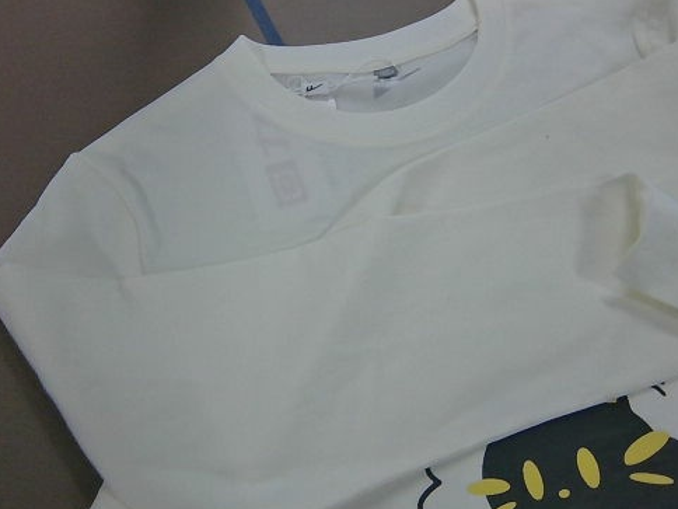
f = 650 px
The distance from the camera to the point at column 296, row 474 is 34 cm.
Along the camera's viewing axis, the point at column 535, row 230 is 40 cm out.
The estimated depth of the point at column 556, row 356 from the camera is 36 cm.
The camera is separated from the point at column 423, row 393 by 35 cm.
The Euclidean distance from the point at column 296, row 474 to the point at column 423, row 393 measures 8 cm.
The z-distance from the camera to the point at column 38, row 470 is 34 cm.
